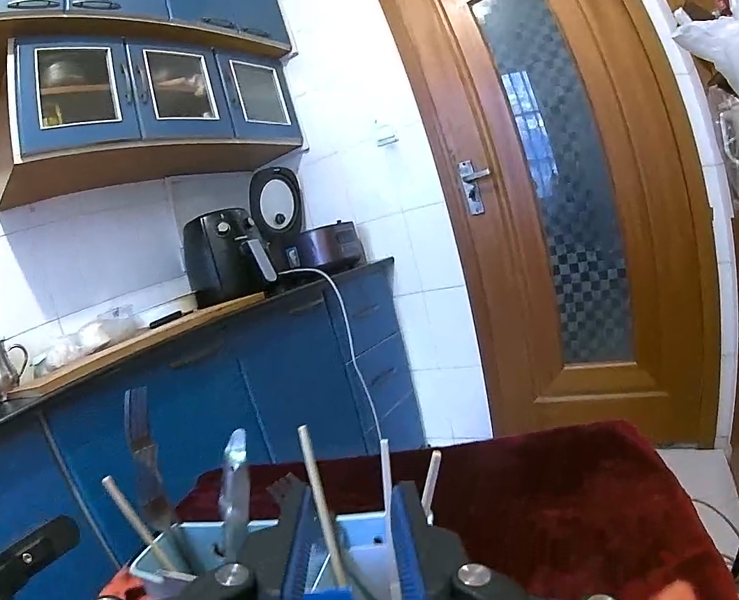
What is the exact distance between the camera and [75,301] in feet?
3.48

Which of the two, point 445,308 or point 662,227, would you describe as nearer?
point 662,227

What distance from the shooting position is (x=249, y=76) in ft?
4.62

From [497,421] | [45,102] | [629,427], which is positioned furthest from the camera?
[497,421]

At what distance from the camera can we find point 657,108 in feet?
3.24

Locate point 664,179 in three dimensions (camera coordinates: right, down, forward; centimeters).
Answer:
(87.8, -41.1, 103.6)

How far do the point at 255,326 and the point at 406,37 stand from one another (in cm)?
111.9

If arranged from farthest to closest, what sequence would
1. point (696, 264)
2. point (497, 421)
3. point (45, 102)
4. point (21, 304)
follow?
point (497, 421), point (696, 264), point (21, 304), point (45, 102)

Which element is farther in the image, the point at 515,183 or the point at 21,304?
the point at 515,183

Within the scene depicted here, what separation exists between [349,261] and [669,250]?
3.482 feet

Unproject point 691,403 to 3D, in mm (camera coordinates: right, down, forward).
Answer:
(1075, 276, 1094)

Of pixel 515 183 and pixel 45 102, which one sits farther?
pixel 515 183

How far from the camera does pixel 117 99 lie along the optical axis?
0.95m

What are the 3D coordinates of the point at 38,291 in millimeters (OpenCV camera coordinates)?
(-939, -76, 962)

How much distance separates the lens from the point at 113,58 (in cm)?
93.8

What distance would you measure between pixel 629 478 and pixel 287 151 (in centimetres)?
161.2

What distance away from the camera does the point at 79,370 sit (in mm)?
616

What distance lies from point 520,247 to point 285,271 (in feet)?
2.44

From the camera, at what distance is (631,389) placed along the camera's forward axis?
120.8 centimetres

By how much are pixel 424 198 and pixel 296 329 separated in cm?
66.8

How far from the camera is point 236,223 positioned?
1237 mm

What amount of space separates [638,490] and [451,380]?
4.196 ft

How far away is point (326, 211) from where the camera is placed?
1656 millimetres
